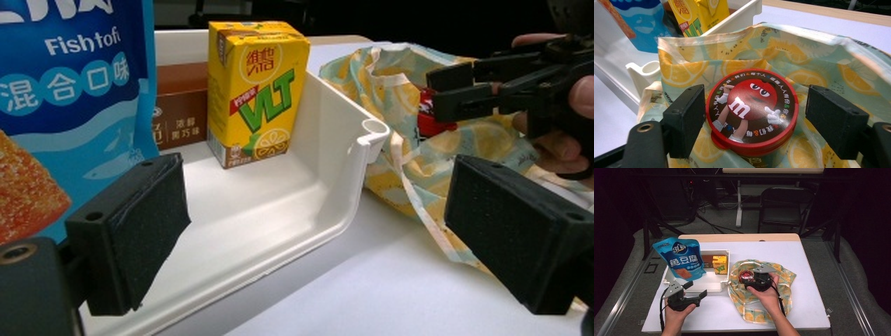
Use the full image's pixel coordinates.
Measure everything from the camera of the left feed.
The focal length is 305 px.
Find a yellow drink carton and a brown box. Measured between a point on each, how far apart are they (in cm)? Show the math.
Yellow drink carton: at (258, 89), depth: about 22.5 cm
Brown box: at (181, 105), depth: about 24.4 cm
Offset in the image plane: about 6.5 cm
Depth offset = 24.4 - 22.5 = 1.9 cm
Total distance = sqrt(offset in the image plane^2 + depth offset^2) = sqrt(6.5^2 + 1.9^2) = 6.8 cm
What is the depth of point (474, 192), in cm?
8.7
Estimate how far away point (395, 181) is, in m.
0.23
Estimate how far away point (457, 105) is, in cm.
22.5
